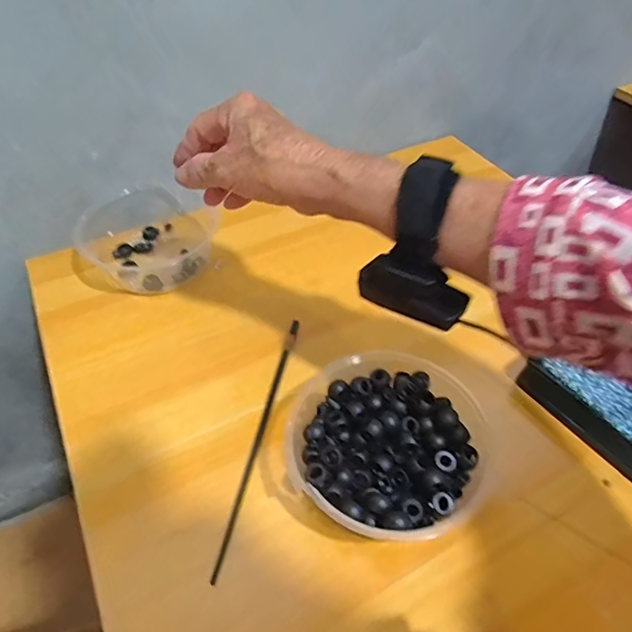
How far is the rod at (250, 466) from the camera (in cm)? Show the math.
Edge pixels: (296, 320), (210, 585)
Real size ≈ 23.1 cm
Size in pixels = √((296 − 210)² + (585 − 320)²) = 279 px
Focal length ≈ 490 px
Distance from the camera = focal length × real size / size in pixels = 490 × 23.1 / 279 = 40.6 cm
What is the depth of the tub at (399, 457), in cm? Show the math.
Edge pixels: (286, 443), (489, 443)
Real size ≈ 15.5 cm
Size in pixels = 489 − 286 = 203 px
Distance from the camera = focal length × real size / size in pixels = 490 × 15.5 / 203 = 37.4 cm
